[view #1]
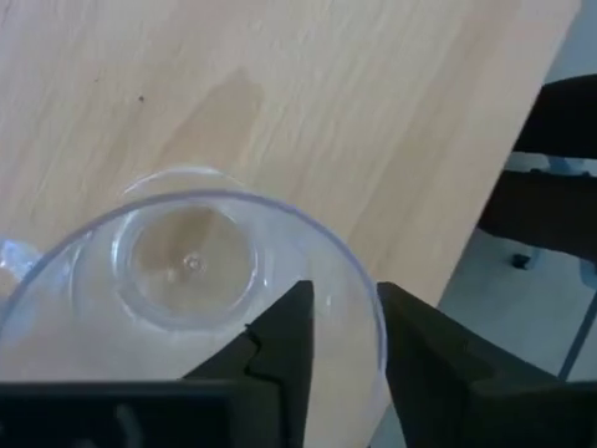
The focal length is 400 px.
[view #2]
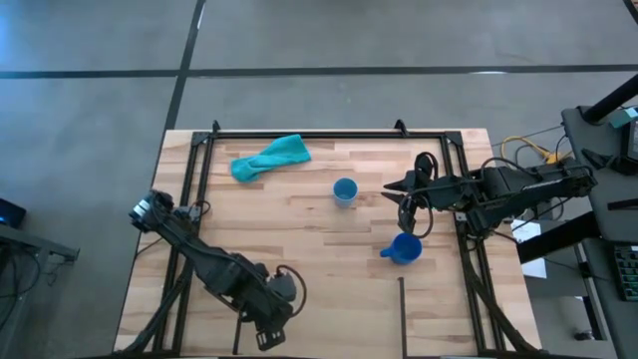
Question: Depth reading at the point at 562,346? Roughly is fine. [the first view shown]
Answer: Approximately 1214 millimetres.

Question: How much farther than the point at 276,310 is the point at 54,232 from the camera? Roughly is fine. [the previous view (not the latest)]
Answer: Approximately 50 millimetres.

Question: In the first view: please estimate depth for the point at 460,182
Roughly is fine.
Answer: Approximately 188 millimetres.

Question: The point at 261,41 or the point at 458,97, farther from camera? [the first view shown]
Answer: The point at 458,97.

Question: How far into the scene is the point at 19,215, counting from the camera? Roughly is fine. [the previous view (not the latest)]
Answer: Approximately 131 millimetres.

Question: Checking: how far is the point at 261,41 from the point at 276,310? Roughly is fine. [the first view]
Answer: Approximately 103 millimetres.

